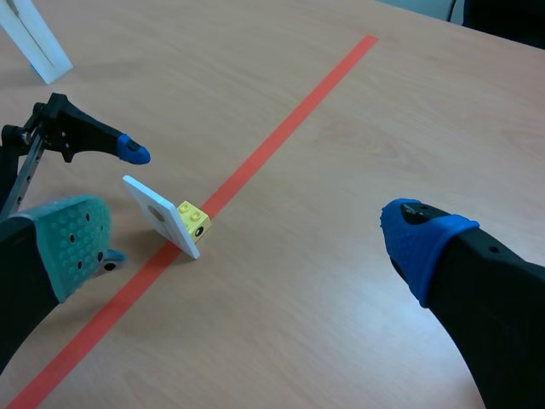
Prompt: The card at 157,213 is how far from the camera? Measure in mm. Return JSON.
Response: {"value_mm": 285}

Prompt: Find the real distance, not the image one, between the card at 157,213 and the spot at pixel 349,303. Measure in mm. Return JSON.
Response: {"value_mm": 186}

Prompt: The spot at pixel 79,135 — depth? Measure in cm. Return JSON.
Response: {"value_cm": 28.8}

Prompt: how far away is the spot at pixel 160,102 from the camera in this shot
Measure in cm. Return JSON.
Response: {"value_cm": 44.3}

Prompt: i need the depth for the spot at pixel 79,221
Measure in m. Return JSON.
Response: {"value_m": 0.100}

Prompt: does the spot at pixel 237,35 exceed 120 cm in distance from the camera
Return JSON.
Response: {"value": false}

